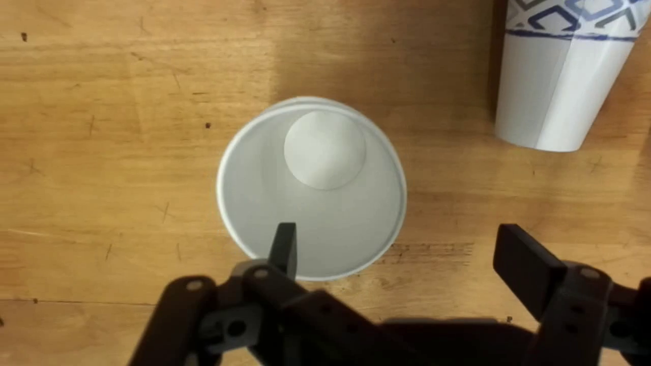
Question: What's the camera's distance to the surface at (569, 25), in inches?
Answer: 7.6 in

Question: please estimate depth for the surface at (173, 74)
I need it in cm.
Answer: 27.3 cm

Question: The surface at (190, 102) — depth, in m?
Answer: 0.279 m

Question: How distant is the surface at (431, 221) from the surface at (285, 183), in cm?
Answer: 12.1 cm

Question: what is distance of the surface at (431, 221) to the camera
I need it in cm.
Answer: 29.8 cm

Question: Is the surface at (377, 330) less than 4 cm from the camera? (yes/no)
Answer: no

